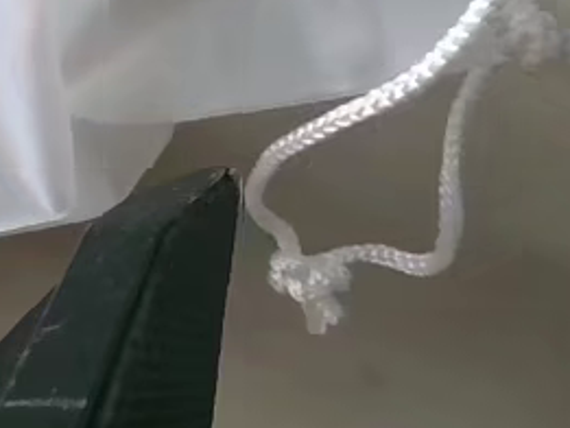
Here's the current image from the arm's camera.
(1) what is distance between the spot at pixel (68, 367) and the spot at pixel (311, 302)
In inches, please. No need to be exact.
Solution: about 4 inches
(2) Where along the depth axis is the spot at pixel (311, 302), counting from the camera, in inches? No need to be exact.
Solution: about 6 inches
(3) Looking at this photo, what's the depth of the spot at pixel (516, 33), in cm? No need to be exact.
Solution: about 12 centimetres
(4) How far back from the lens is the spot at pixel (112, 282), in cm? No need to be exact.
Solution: about 7 centimetres
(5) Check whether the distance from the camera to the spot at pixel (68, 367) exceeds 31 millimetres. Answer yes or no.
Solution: yes
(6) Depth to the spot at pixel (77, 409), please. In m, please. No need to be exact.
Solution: about 0.06 metres
